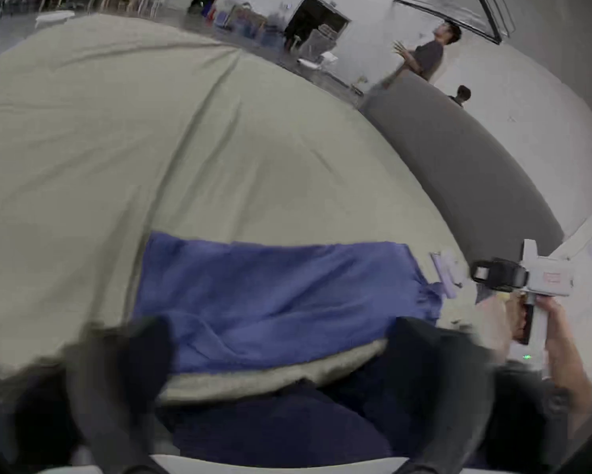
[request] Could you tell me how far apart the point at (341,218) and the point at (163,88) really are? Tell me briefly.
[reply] That's roughly 498 millimeters.
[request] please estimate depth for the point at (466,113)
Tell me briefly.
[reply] 906 millimeters.
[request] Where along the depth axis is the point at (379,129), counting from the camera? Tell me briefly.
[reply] Roughly 1417 millimeters from the viewpoint.
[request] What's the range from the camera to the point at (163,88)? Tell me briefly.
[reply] Its depth is about 373 millimeters.
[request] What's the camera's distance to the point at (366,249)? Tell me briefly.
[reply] That's 433 millimeters.
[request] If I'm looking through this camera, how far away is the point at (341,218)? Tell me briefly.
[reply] It's roughly 468 millimeters from the lens.
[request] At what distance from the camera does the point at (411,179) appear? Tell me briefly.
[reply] Depth: 1090 millimeters.
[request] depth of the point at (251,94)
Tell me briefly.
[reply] Approximately 592 millimeters.
